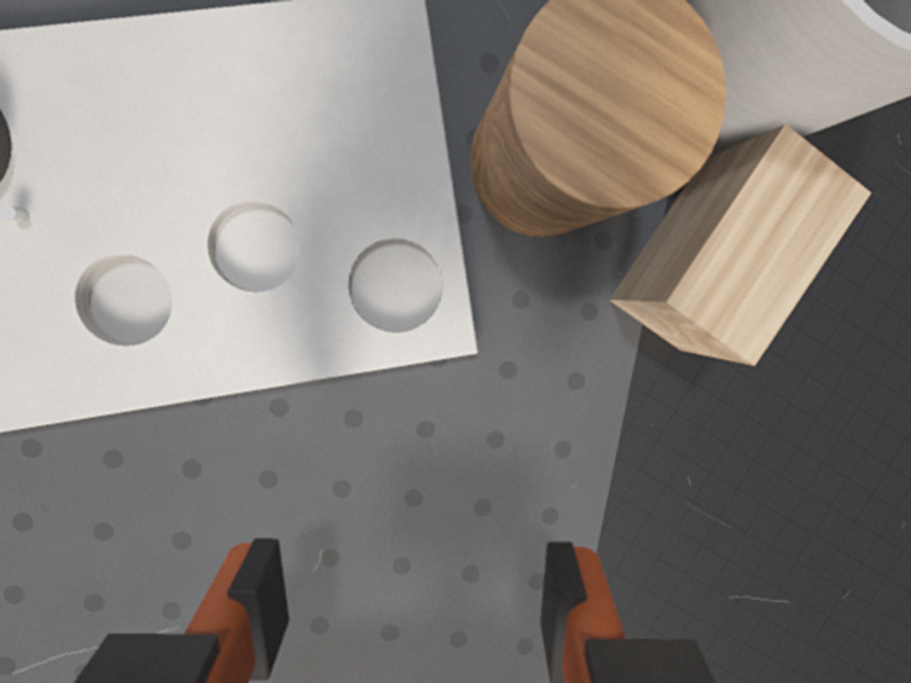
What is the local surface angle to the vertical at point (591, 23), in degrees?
90°
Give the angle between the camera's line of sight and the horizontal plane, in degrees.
82°
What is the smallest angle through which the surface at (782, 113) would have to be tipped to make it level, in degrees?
90°
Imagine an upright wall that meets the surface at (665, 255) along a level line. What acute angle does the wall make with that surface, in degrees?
0°
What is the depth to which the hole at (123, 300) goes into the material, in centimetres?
0.8 cm
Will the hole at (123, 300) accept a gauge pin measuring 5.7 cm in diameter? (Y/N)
N
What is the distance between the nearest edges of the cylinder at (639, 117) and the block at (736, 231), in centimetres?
2.3 cm
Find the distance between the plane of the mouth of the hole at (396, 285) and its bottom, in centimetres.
0.6 cm
